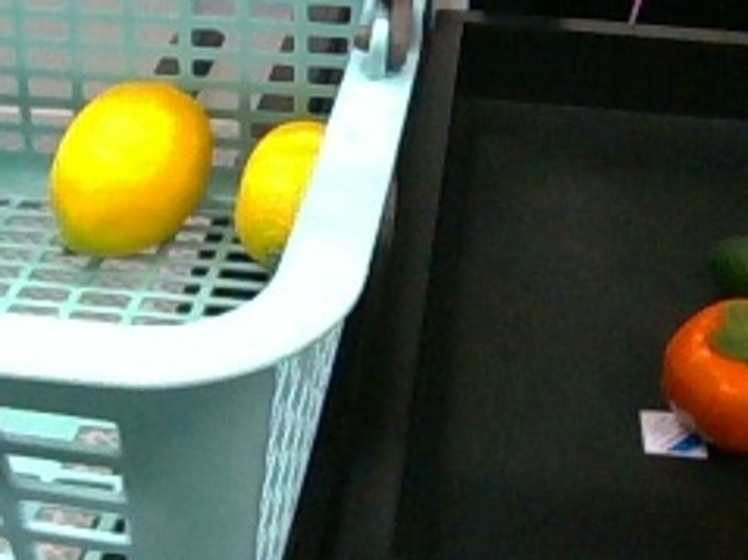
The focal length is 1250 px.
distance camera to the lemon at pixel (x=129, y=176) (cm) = 52.6
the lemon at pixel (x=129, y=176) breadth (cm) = 6.7
